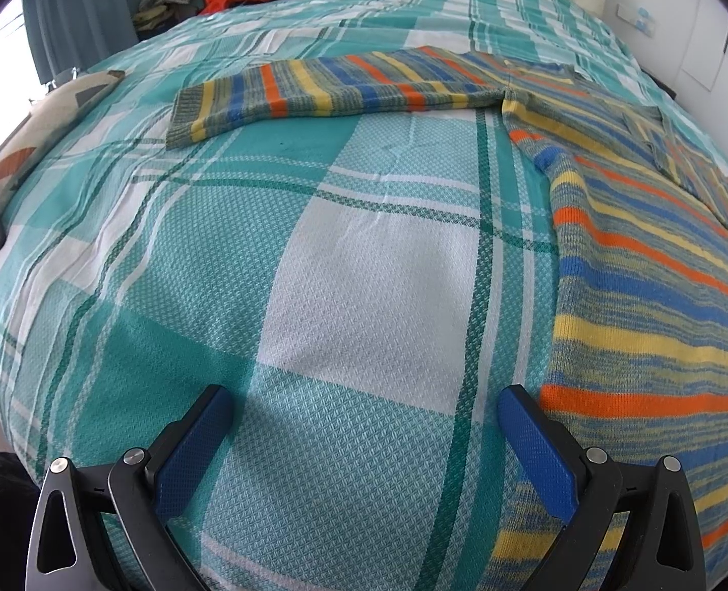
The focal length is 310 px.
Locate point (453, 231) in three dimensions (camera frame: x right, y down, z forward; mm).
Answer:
(36, -26, 120)

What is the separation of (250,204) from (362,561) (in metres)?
0.144

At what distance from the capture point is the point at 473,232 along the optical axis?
0.393 ft

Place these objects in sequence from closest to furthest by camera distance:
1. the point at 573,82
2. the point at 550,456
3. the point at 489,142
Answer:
the point at 550,456 < the point at 489,142 < the point at 573,82

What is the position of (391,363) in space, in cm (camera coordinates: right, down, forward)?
(0.9, 2.1, 9.6)

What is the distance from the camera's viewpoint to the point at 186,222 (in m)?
0.126

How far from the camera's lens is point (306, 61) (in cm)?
20.7

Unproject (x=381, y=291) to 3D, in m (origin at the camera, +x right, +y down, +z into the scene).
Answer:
(0.006, -0.001, 0.108)

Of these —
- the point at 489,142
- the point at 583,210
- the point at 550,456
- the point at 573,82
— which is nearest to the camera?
the point at 550,456

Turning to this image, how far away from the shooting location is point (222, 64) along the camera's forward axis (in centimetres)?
23.0

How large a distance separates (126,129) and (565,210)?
0.322 metres

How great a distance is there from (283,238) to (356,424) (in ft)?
0.248

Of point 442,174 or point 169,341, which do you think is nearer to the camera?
point 169,341

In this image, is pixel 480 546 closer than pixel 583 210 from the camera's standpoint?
Yes

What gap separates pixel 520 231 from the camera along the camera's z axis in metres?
0.120

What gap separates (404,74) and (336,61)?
63mm

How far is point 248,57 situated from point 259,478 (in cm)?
35.3

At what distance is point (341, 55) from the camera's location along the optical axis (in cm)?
22.3

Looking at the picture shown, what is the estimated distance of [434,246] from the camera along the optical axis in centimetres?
11.7

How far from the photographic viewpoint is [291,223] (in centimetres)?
12.4

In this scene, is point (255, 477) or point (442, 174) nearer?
point (255, 477)

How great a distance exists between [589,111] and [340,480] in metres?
0.332

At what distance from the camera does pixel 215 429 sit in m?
0.080
